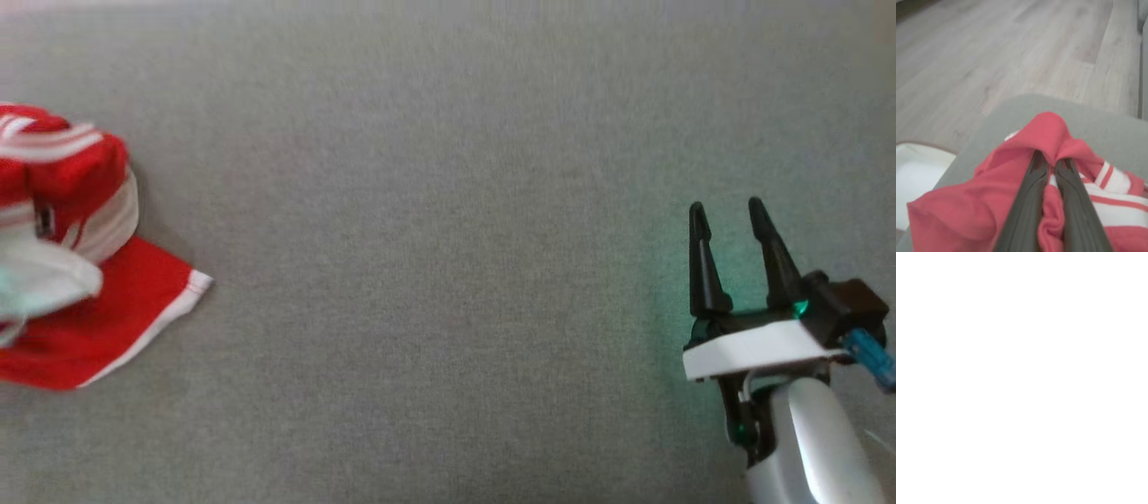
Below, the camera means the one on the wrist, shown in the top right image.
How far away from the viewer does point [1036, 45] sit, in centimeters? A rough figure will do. Depth: 123 centimeters.
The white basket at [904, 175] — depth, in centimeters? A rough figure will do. I'd say 60 centimeters.
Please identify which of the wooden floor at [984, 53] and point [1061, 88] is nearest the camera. Closer: point [1061, 88]
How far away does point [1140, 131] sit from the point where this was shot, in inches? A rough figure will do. About 12 inches.
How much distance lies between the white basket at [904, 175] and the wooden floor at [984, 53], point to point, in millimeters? My estimate is 903 millimeters.
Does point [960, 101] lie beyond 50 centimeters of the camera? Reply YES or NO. YES
